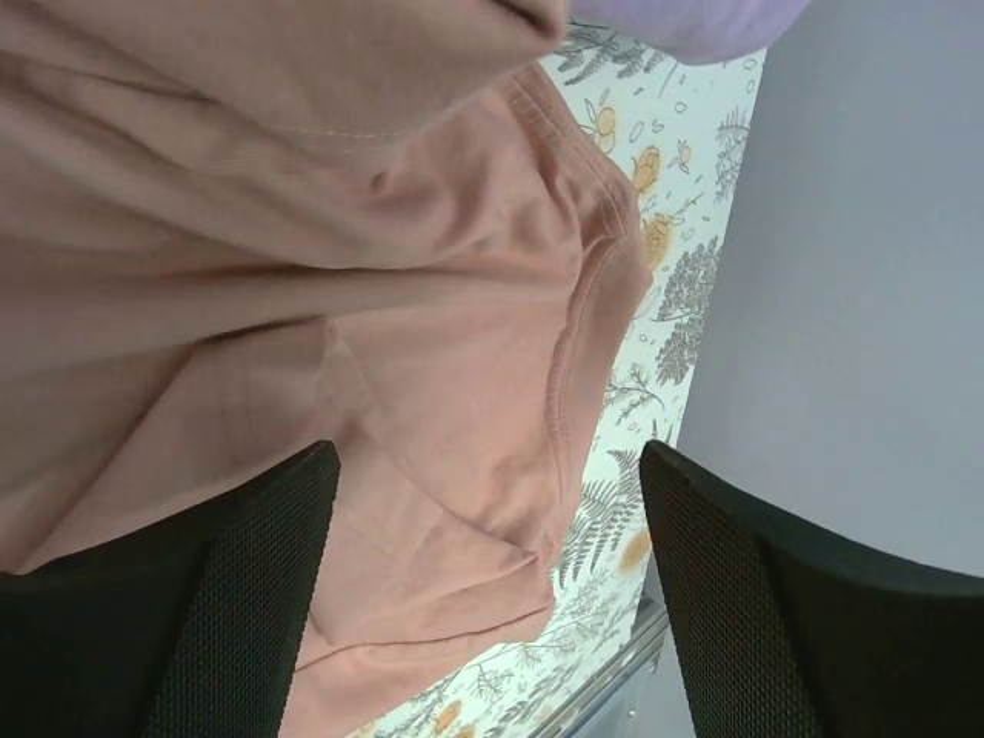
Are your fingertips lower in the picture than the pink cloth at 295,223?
yes

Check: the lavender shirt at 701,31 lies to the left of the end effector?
no

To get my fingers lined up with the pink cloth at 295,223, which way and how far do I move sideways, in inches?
left: 1.8 inches

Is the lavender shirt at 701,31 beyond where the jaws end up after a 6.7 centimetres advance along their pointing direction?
yes

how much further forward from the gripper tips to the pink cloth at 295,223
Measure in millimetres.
40 millimetres

